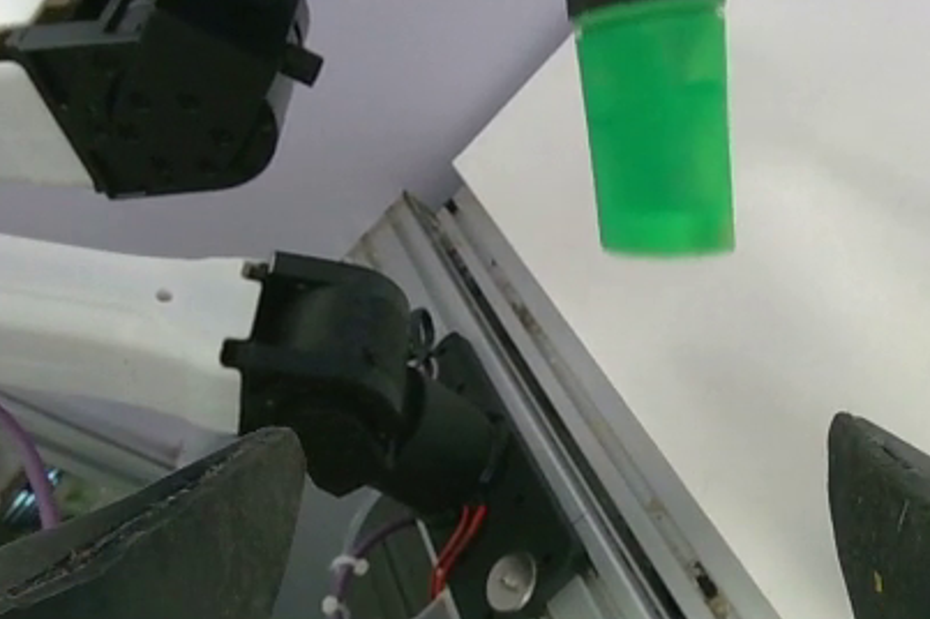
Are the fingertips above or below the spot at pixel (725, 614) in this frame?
above

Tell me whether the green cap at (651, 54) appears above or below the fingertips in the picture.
above

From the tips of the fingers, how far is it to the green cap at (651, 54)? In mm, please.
65 millimeters

